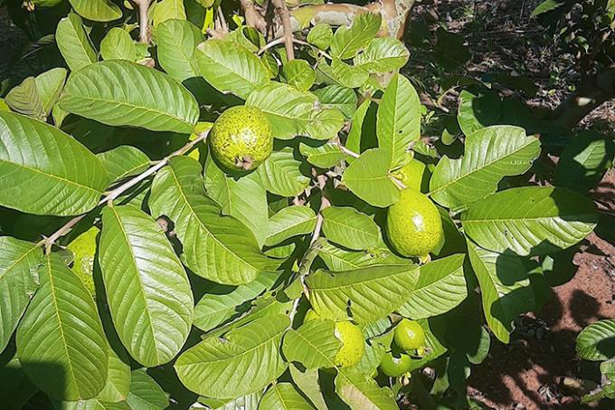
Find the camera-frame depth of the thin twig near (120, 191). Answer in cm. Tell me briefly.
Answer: Roughly 70.3 centimeters.
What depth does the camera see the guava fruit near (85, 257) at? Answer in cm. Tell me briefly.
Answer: Looks like 71.3 centimeters.
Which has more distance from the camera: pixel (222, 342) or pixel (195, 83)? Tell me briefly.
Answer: I'd go with pixel (195, 83).
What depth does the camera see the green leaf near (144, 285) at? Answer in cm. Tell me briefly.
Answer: Roughly 67.4 centimeters from the viewpoint.
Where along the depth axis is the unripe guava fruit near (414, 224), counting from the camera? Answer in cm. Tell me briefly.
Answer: It's roughly 74.8 centimeters from the lens.
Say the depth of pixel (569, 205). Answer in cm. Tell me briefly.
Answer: Somewhere near 77.1 centimeters.
